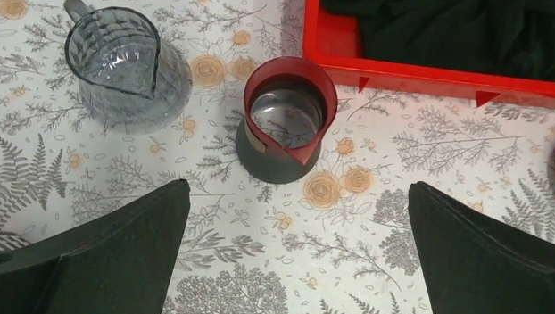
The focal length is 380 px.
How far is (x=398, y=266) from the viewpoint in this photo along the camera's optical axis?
0.396m

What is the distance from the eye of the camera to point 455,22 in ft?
1.387

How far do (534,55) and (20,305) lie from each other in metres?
0.477

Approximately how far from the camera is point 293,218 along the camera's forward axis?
1.313ft

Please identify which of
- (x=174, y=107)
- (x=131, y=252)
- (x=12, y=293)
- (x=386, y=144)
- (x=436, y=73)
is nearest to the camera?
(x=12, y=293)

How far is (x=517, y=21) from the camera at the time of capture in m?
0.391

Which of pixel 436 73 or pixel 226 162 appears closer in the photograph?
pixel 436 73

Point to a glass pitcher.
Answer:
[126,68]

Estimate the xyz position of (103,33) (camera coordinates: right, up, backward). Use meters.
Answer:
(-0.163, 0.116, -0.366)

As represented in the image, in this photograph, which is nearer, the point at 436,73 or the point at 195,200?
the point at 436,73

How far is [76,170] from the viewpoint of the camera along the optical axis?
39.6 cm

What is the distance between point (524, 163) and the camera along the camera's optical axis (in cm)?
43.2

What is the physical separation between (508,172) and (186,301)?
377 mm

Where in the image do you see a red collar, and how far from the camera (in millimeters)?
[286,130], 420 millimeters

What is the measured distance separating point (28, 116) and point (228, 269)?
0.257 meters

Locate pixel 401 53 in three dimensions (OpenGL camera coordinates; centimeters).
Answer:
(14.2, 11.8, -42.5)

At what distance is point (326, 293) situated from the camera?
386 millimetres

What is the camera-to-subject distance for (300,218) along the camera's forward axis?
401 millimetres

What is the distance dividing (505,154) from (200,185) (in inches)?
13.81
